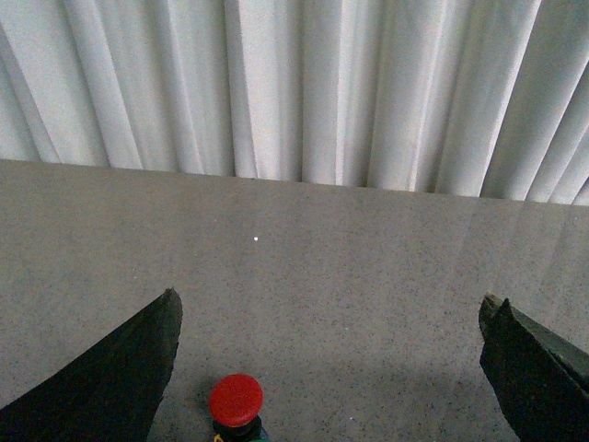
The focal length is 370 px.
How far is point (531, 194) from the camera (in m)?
0.664
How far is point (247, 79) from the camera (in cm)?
59.4
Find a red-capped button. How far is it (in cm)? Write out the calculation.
Location: (236, 401)
Edges: (210, 412), (262, 406)
Apparent span = √((262 - 210)² + (412 - 406)²) = 52 px
True span ≈ 3.4 cm
Depth = focal length · true span / apparent span = 370 · 3.4 / 52 = 24.2 cm
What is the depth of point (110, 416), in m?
0.070
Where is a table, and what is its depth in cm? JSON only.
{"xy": [368, 250], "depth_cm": 53.0}
